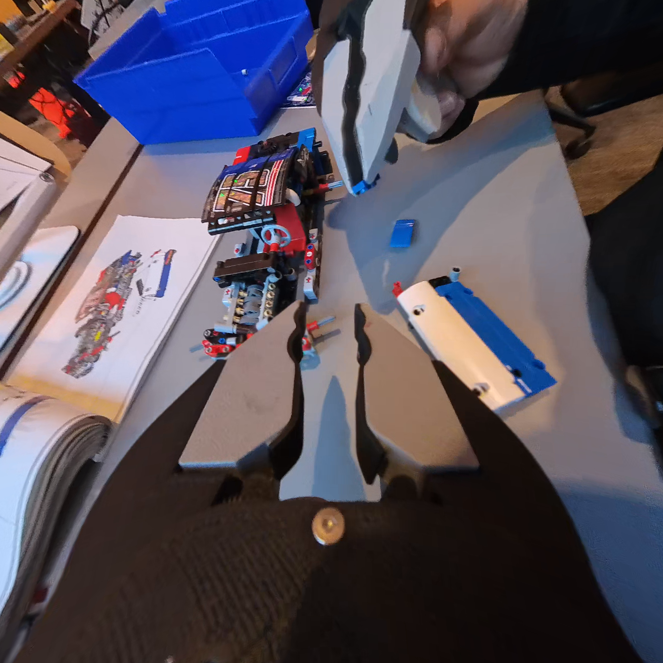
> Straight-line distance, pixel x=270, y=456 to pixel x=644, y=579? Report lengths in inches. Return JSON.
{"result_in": 7.3}
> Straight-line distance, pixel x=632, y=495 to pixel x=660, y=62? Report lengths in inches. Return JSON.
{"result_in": 15.3}
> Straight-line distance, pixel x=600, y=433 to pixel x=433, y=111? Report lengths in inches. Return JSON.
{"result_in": 8.2}
